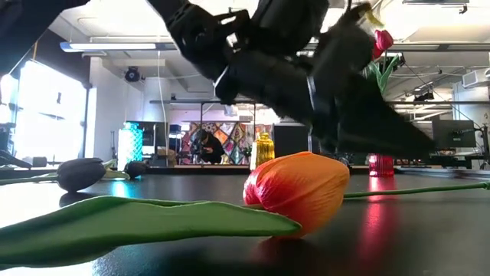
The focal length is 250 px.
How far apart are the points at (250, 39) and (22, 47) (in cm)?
34.2
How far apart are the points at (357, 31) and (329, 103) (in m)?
0.05
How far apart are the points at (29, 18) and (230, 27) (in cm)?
30.1
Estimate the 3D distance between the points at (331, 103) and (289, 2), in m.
0.15
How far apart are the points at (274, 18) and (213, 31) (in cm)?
6.8
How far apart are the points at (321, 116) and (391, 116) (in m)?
0.06
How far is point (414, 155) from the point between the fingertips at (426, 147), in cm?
1.5
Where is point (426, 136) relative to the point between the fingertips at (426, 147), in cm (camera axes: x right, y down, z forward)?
-1.0, -1.0, -1.5
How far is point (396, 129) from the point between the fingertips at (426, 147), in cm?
3.8
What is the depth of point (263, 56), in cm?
26.9
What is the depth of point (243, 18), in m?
0.27
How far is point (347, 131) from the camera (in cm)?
20.7
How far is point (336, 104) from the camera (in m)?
0.22
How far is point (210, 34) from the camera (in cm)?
27.1
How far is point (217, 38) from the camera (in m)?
0.27
